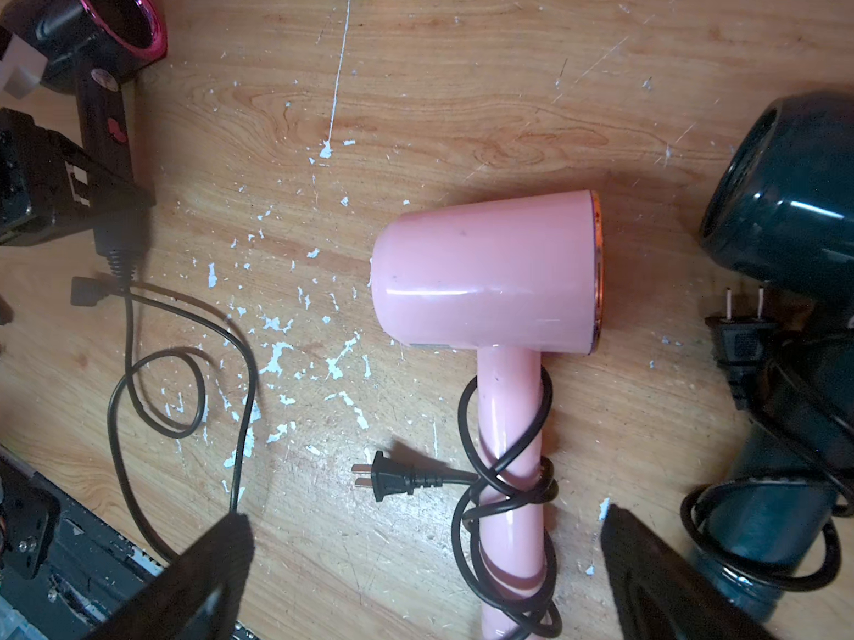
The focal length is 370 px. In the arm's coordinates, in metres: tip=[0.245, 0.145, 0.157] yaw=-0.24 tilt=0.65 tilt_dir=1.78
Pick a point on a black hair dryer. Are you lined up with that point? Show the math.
Black hair dryer: at (98, 102)
Spot straight below the gripper: (491, 451)
Offset right in the picture ~ -0.346 m
Offset up in the picture ~ 0.255 m
Picture right, in the arm's axes = (cos(yaw), sin(yaw)) = (cos(-0.24), sin(-0.24)) = (0.971, -0.238)
Picture up, in the arm's axes = (-sin(yaw), cos(yaw)) = (0.238, 0.971)
Move = offset right * picture right + offset up * picture up = -0.346 * (0.971, -0.238) + 0.255 * (0.238, 0.971) = (-0.275, 0.330) m
Goal = tip + move = (0.245, 0.145) + (-0.275, 0.330) = (-0.030, 0.475) m
Distance to move = sqrt((-0.275)**2 + 0.330**2) = 0.430 m
Lined up (within 0.02 m)? 0.430 >= 0.02, so no
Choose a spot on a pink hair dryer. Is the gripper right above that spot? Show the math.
Pink hair dryer: at (482, 273)
Spot straight below the gripper: (491, 451)
Offset right in the picture ~ 0.001 m
Offset up in the picture ~ 0.080 m
Picture right, in the arm's axes = (cos(yaw), sin(yaw)) = (cos(-0.24), sin(-0.24)) = (0.971, -0.238)
Picture up, in the arm's axes = (-sin(yaw), cos(yaw)) = (0.238, 0.971)
Move = offset right * picture right + offset up * picture up = 0.001 * (0.971, -0.238) + 0.080 * (0.238, 0.971) = (0.020, 0.077) m
Goal = tip + move = (0.245, 0.145) + (0.020, 0.077) = (0.265, 0.222) m
Distance to move = sqrt(0.020**2 + 0.077**2) = 0.080 m
Lined up (within 0.02 m)? 0.080 >= 0.02, so no
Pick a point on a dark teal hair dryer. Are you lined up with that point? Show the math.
Dark teal hair dryer: at (848, 200)
Spot straight below the gripper: (491, 451)
Offset right in the picture ~ 0.136 m
Offset up in the picture ~ 0.097 m
Picture right, in the arm's axes = (cos(yaw), sin(yaw)) = (cos(-0.24), sin(-0.24)) = (0.971, -0.238)
Picture up, in the arm's axes = (-sin(yaw), cos(yaw)) = (0.238, 0.971)
Move = offset right * picture right + offset up * picture up = 0.136 * (0.971, -0.238) + 0.097 * (0.238, 0.971) = (0.155, 0.062) m
Goal = tip + move = (0.245, 0.145) + (0.155, 0.062) = (0.400, 0.207) m
Distance to move = sqrt(0.155**2 + 0.062**2) = 0.167 m
Lined up (within 0.02 m)? 0.167 >= 0.02, so no
